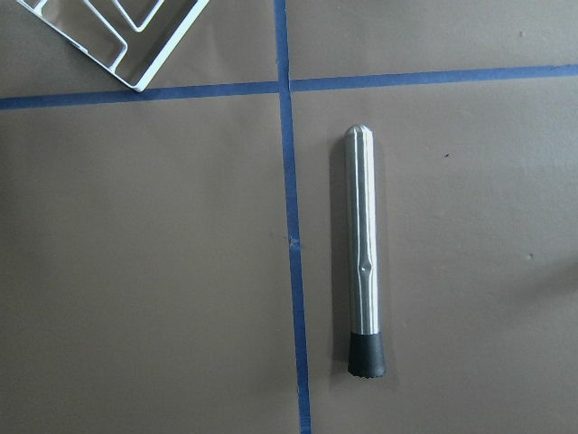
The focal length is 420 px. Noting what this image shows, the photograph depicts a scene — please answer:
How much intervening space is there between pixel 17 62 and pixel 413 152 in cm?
34.4

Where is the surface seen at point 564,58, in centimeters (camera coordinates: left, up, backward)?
(-23.8, 13.9, -36.0)

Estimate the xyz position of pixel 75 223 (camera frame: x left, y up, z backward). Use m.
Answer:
(0.183, -0.004, -0.359)

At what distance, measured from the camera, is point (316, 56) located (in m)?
0.357

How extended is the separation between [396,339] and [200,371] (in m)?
0.174

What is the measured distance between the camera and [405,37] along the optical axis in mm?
357

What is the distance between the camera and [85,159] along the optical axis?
0.357 metres

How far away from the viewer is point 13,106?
1.161 feet

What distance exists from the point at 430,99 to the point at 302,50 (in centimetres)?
11.7

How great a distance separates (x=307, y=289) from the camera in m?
0.365

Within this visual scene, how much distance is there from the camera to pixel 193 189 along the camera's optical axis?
1.181 ft

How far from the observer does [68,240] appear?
360 mm

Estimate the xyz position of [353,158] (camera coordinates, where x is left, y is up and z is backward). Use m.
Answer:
(-0.053, 0.051, -0.349)

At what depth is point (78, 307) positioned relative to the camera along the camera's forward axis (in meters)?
0.362

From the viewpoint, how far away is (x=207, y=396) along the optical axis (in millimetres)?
367

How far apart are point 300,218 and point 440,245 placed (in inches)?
4.89

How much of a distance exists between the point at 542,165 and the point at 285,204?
0.739 ft

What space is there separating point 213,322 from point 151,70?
0.718 ft
